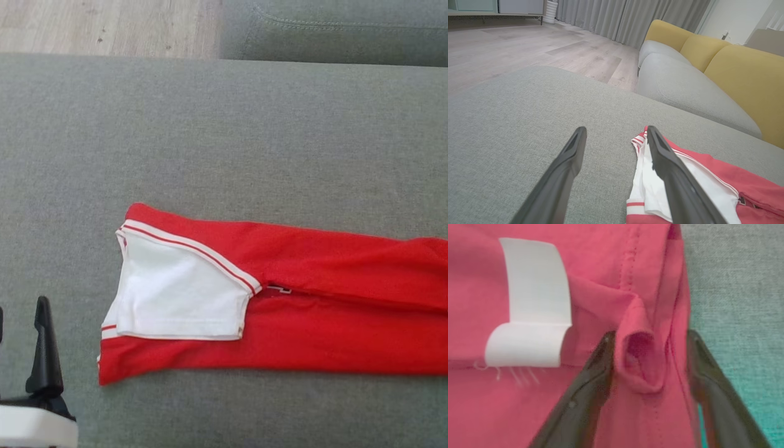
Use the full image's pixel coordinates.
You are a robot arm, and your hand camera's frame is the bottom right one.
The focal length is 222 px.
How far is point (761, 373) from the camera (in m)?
0.094
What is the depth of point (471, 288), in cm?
10.0
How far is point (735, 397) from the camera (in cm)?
7.0
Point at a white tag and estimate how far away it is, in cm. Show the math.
Position in the image: (535, 302)
Endpoints: (525, 366), (540, 241)
Size in the image = √((540 − 525)² + (366 − 241)²) = 126 px
Physical size ≈ 5.3 cm
Distance = focal length × physical size ÷ size in the image = 222 × 5.3 ÷ 126 = 9.3 cm
